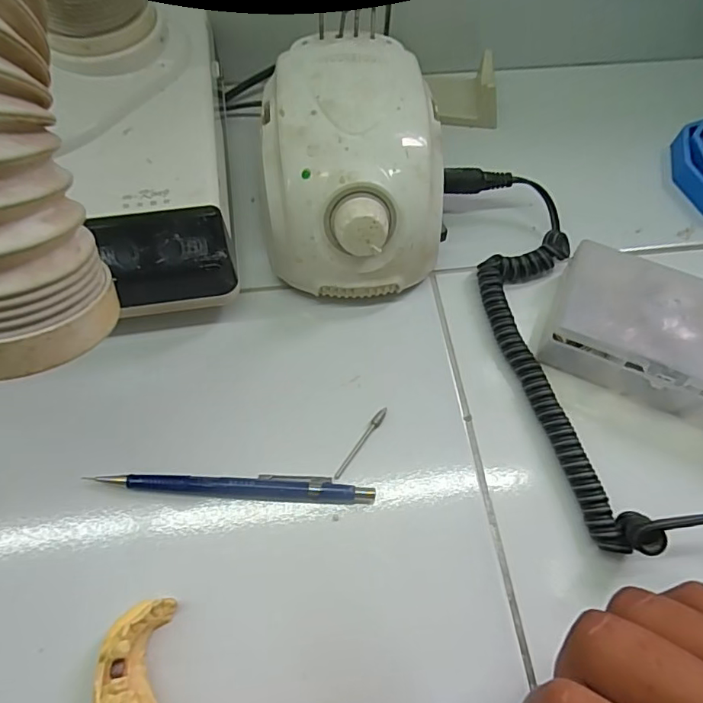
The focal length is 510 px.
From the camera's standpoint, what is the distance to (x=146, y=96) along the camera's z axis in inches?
11.19

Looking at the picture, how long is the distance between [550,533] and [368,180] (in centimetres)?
19.8

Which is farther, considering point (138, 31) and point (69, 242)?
point (138, 31)

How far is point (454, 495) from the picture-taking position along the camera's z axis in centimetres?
25.7

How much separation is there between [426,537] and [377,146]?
19.9cm

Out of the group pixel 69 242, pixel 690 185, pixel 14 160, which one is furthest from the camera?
pixel 690 185

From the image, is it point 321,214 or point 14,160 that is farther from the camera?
point 321,214

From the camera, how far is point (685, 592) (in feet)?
0.568

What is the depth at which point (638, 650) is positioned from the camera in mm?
143

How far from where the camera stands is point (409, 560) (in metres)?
0.243

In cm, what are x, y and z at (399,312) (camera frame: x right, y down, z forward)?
(2.9, -2.4, 30.5)

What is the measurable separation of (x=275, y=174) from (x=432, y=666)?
25.0 cm

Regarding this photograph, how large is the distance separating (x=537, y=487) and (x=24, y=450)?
36.3cm

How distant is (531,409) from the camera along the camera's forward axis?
0.898 ft

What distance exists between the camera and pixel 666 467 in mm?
267

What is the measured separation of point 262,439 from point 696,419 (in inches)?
9.67

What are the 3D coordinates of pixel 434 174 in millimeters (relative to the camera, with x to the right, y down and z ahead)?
(45, -96, 274)

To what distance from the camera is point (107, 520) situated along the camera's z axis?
24.6 centimetres

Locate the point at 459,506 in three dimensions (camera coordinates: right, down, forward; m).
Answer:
(0.054, 0.078, 0.254)

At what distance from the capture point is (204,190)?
254 mm

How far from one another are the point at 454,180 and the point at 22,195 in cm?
24.2

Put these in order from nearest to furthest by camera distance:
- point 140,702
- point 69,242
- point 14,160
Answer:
point 14,160
point 69,242
point 140,702

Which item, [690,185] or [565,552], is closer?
[565,552]
